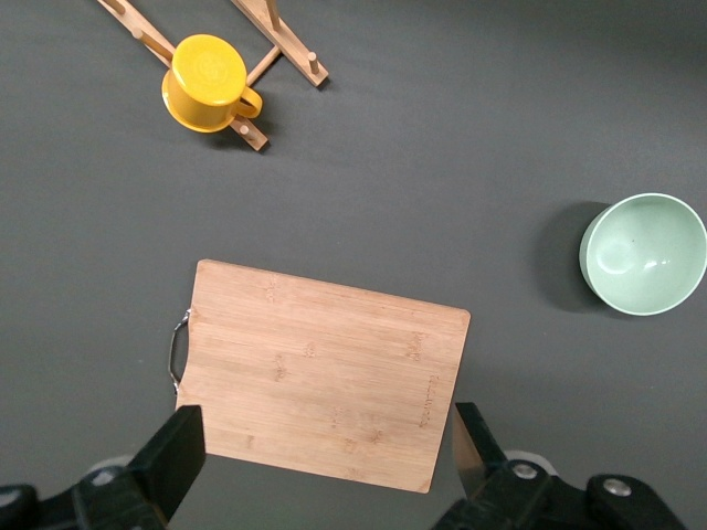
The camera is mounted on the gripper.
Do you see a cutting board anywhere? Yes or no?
yes
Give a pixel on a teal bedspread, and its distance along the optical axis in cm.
not in frame
